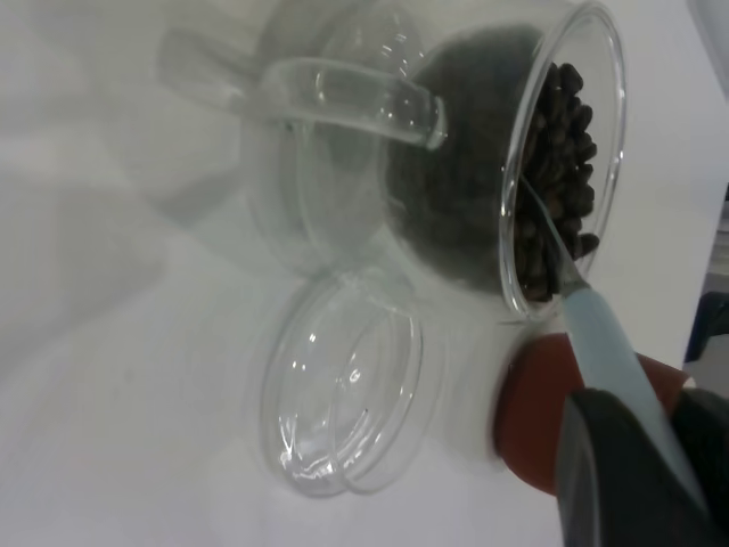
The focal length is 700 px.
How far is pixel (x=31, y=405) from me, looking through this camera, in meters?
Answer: 0.164 m
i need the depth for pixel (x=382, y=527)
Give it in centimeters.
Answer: 31.9 cm
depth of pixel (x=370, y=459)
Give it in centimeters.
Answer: 29.6 cm
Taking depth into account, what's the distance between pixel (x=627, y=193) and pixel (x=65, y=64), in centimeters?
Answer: 44.6 cm
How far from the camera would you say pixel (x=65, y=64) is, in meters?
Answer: 0.152 m
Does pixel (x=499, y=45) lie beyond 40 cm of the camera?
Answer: No
